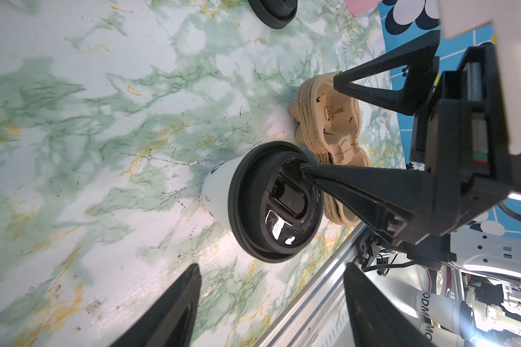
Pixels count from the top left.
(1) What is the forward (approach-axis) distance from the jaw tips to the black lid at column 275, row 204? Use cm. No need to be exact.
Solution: 5 centimeters
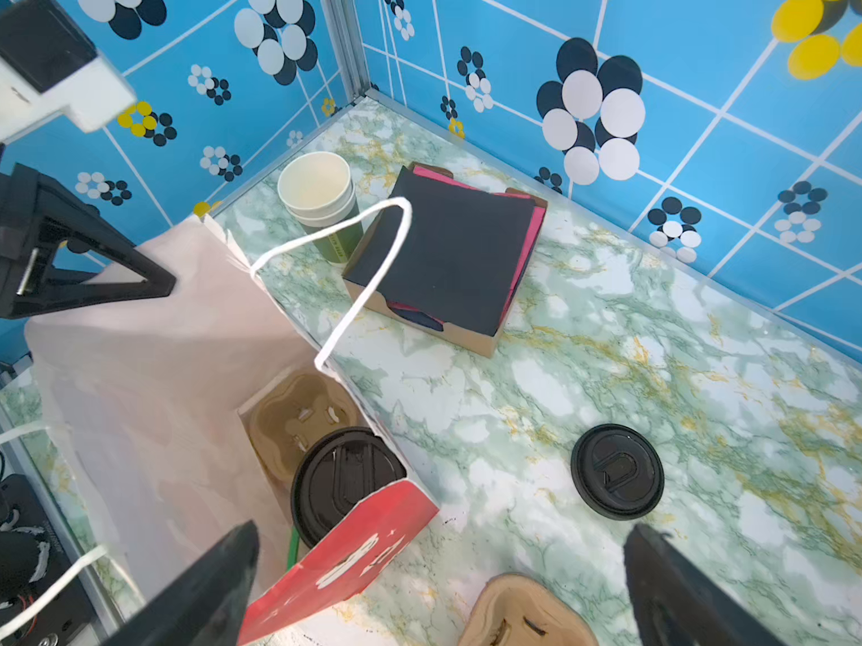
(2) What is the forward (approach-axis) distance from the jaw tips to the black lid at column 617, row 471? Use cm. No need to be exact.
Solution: 23 centimeters
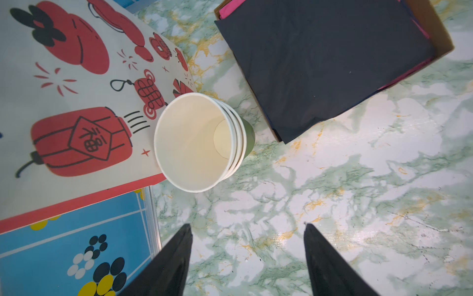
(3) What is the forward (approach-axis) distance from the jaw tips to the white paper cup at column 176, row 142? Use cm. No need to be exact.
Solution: 11 centimeters
